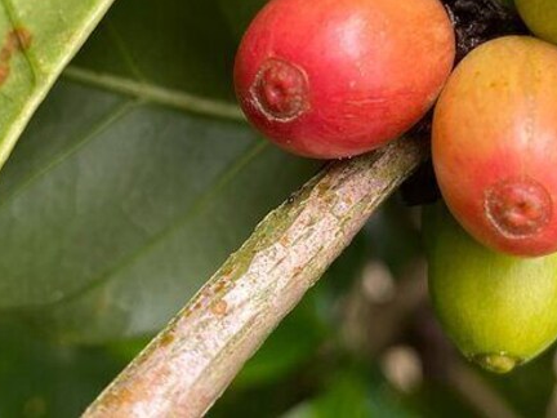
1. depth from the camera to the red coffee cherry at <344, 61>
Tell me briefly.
Approximately 12.5 centimetres.
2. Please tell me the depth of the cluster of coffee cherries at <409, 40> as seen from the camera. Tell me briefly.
Approximately 12.8 centimetres.
